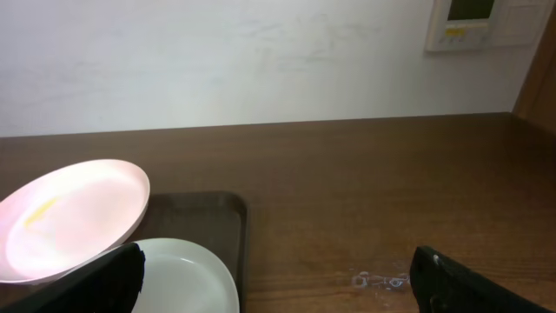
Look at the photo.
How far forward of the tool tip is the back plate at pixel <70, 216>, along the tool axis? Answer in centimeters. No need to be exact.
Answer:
23
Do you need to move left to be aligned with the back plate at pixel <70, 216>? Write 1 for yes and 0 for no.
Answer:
1
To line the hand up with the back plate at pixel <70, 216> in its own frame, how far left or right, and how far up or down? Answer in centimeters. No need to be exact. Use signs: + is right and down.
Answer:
[-27, 16]
